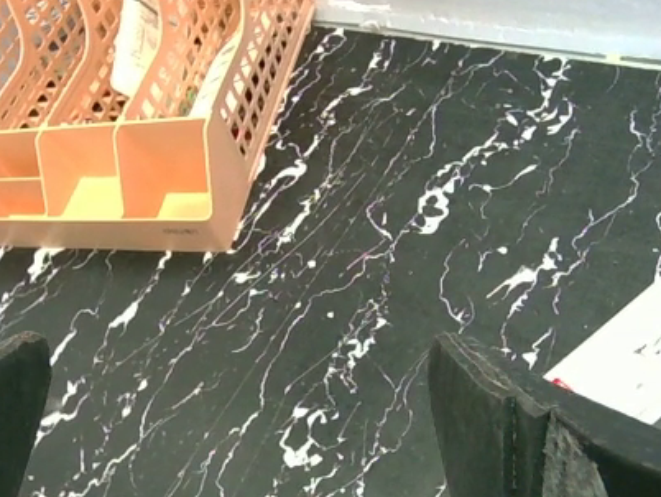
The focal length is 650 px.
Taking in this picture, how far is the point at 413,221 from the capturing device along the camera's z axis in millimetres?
489

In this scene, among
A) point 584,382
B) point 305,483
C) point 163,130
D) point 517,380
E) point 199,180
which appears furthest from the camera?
point 199,180

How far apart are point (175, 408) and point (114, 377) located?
6.3cm

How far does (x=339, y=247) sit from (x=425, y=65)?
204mm

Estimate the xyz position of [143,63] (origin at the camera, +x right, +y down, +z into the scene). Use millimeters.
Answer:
(-176, -174, 603)

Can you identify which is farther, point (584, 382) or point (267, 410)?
point (267, 410)

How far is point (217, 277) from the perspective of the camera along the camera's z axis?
1.652 ft

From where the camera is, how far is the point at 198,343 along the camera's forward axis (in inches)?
18.57

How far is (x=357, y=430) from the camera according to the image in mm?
403

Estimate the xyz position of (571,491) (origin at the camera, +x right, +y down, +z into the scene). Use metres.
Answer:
(0.031, 0.031, 0.085)

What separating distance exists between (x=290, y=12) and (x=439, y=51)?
0.151m

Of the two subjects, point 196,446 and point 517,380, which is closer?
point 517,380

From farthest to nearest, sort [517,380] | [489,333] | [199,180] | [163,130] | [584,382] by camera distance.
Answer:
[199,180] → [163,130] → [489,333] → [584,382] → [517,380]

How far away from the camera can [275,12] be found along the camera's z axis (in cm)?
59.8

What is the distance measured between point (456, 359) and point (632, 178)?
38.5 centimetres

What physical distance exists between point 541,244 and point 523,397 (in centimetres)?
36.6

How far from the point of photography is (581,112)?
510 millimetres

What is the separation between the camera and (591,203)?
0.460 m

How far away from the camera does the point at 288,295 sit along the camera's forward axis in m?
0.477

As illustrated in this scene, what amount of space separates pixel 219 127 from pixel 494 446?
0.424 metres

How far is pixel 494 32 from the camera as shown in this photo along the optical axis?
1.918 feet

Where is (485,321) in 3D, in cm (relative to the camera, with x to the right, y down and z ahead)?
(9.9, 4.8, 42.6)
